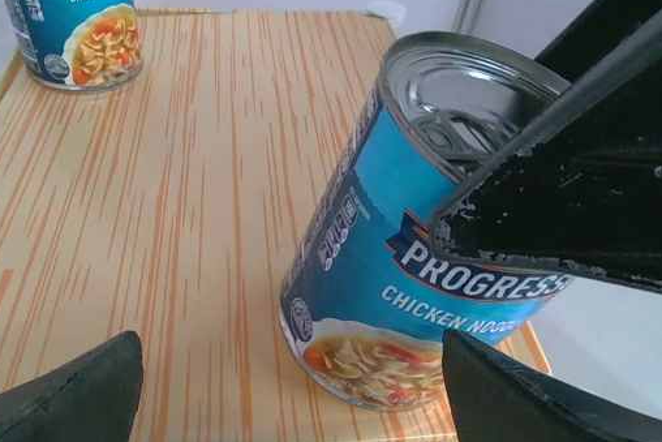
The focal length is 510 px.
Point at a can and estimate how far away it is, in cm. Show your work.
Pixel: (73, 12)
Endpoints: (14, 28), (137, 28)
Size in the image = 137 - 14 = 123 px
True size ~ 8.0 cm
Depth = focal length * true size / size in the image = 510 * 8.0 / 123 = 33.2 cm
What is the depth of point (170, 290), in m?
0.245
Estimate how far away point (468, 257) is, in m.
0.121
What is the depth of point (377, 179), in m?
0.137
